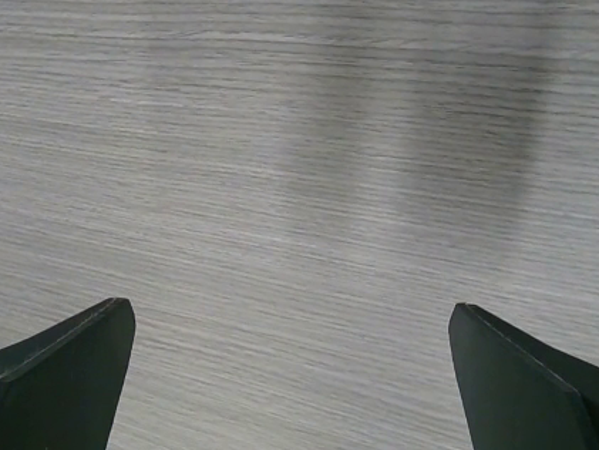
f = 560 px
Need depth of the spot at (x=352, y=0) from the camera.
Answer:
20.2 cm
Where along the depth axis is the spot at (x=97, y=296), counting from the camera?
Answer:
29.8 cm
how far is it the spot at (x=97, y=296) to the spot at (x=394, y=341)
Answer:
16.1 cm
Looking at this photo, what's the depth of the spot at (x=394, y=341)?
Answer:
23.9 cm
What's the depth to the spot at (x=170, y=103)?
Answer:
24.3 cm
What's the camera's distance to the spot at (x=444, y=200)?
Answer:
21.2 cm
